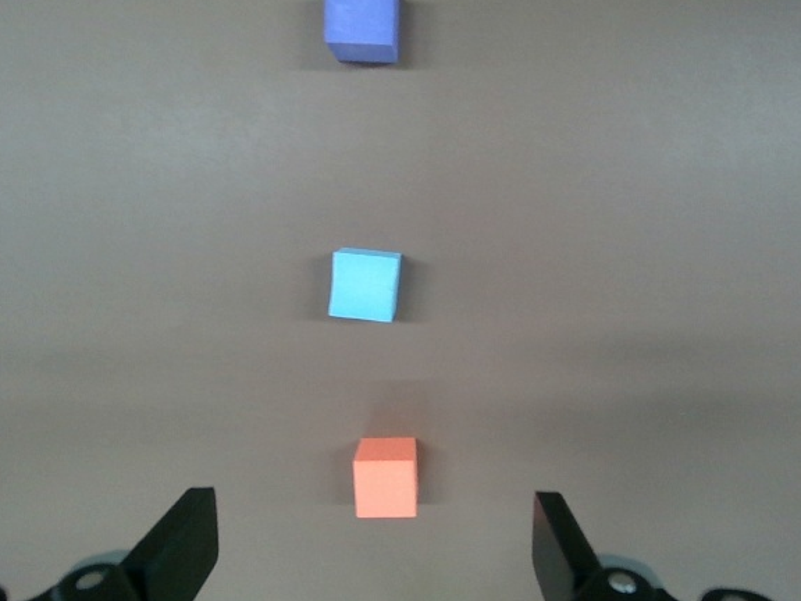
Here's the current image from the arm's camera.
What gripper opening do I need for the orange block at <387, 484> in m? approx. 0.063 m
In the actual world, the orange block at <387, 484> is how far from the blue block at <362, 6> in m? approx. 0.447 m
